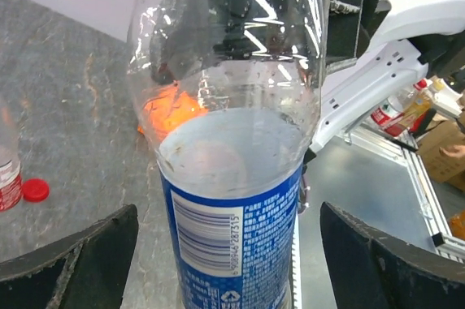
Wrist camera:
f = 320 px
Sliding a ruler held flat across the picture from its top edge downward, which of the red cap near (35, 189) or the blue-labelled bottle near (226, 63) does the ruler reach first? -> the blue-labelled bottle
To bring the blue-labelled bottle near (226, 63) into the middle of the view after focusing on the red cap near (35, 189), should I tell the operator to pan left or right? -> right
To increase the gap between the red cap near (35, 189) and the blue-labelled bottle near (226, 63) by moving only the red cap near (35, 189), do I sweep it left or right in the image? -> left
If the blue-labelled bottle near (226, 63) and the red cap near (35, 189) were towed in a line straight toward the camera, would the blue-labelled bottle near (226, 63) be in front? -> yes
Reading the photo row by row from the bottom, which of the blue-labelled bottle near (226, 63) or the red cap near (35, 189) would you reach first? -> the red cap
